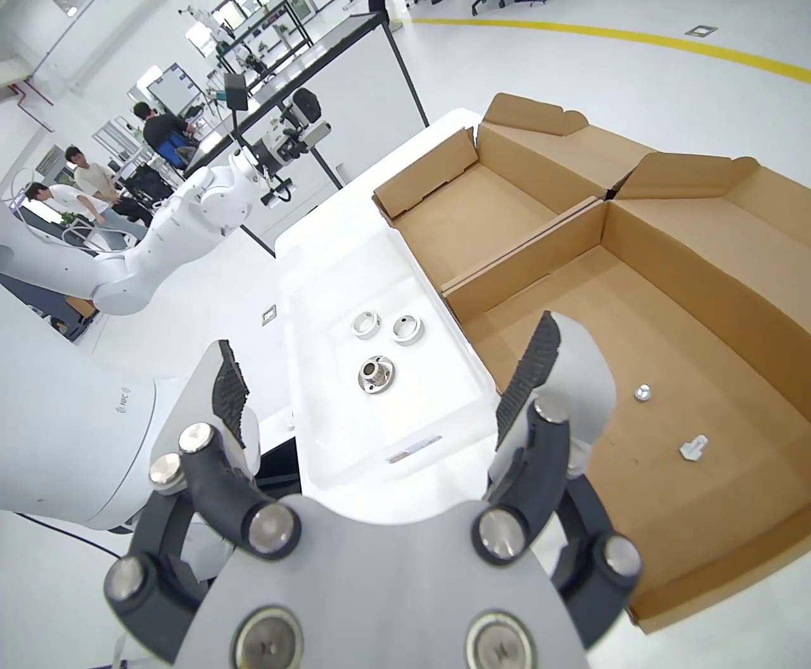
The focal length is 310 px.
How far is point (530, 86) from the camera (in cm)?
188.0
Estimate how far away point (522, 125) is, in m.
0.56
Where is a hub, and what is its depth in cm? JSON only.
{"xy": [375, 373], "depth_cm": 40.7}
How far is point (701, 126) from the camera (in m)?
1.14
